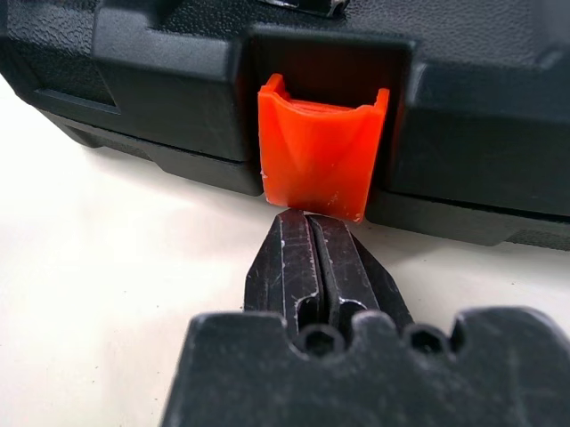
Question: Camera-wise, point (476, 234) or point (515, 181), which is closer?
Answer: point (515, 181)

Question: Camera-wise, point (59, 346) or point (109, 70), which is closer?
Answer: point (109, 70)

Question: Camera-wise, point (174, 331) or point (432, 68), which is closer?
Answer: point (432, 68)

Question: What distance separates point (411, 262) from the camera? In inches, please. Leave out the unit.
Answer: 4.1

